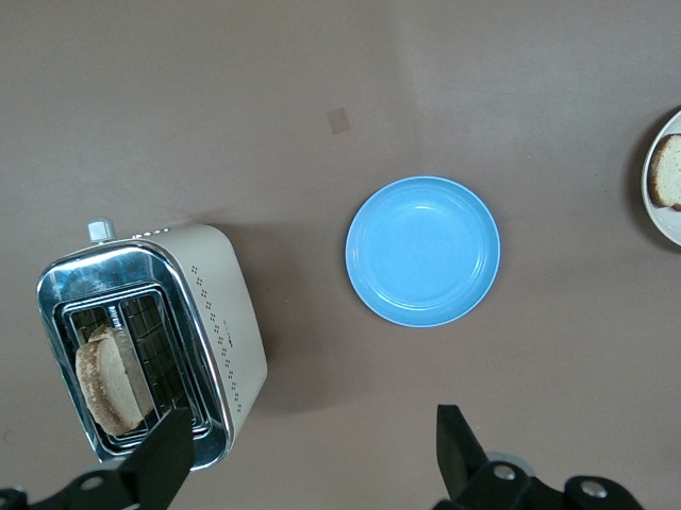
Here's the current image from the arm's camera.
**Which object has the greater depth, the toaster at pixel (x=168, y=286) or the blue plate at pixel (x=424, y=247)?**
blue plate

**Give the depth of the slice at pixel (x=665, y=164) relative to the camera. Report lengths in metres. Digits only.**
0.510

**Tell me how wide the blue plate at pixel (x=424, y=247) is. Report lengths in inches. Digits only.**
7.9

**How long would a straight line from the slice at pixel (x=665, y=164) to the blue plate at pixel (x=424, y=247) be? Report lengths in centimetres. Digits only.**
31.4

